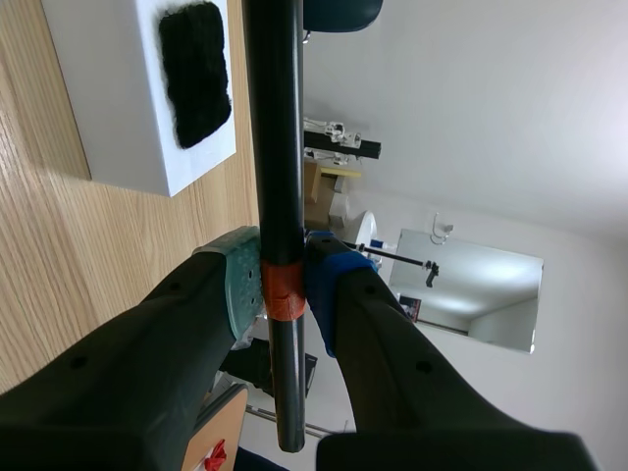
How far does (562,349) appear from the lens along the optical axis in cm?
226.9

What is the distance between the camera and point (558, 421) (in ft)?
7.176

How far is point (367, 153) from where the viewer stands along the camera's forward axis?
6.222 ft

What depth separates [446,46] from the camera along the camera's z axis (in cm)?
140.5

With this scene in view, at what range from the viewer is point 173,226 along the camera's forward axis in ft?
1.462

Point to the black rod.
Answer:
(272,117)

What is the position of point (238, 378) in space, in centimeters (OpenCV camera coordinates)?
(-48.0, 85.8, 226.2)

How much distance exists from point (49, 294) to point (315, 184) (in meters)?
2.196

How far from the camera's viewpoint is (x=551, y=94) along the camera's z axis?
145.7cm

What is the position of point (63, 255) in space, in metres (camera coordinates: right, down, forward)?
(-0.211, 0.018, 0.312)

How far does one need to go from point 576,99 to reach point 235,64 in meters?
1.475

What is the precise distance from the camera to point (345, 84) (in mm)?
1759

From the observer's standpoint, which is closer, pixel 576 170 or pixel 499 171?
pixel 576 170

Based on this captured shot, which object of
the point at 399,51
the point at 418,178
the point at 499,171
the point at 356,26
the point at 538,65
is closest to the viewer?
the point at 356,26

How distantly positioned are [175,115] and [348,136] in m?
1.614

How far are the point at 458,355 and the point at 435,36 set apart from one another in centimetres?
185.0

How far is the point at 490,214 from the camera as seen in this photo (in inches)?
98.98

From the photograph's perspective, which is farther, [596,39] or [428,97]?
[428,97]
